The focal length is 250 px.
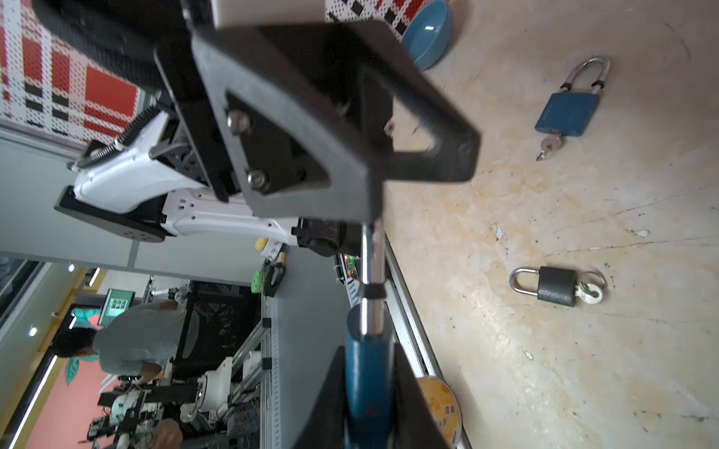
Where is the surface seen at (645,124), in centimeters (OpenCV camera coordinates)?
(25.5, -8.1, 22.8)

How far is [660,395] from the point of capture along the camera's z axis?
7.29 inches

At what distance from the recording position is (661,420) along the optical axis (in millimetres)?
182

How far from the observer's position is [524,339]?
0.850 feet

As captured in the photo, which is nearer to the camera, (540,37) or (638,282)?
(638,282)

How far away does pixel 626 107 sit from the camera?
241mm

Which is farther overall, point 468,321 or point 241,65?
point 468,321

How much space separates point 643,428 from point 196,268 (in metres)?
1.085

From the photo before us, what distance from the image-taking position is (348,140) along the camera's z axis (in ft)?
0.191

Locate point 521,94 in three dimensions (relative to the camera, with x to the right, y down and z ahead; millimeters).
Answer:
(205, -153, 329)

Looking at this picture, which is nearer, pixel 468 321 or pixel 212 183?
pixel 212 183

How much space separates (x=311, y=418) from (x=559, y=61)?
41.0 cm

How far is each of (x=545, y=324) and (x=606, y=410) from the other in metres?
0.068

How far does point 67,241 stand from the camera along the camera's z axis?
70.2 cm

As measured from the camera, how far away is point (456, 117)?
7.2 cm

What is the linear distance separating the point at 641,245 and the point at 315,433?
0.289 metres

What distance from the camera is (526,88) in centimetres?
32.5
